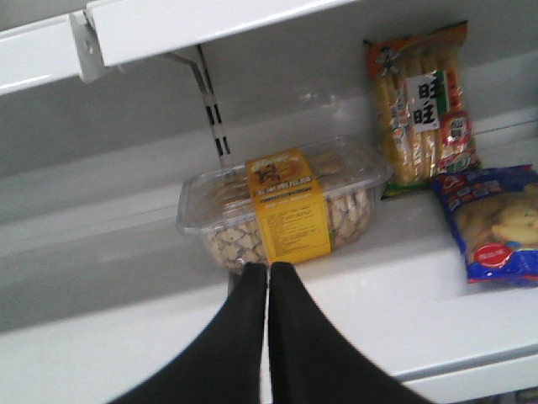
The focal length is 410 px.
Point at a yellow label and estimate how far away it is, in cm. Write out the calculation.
Pixel: (290, 208)
Opposite edges: (257, 215), (323, 197)
Apparent size = √((323 - 257)² + (215 - 197)²) = 68 px
True size ≈ 7.1 cm
Distance = focal length × true size / apparent size = 410 × 7.1 / 68 = 42.8 cm
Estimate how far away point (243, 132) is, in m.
0.619
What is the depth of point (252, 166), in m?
0.526
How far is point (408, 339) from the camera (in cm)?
35.0
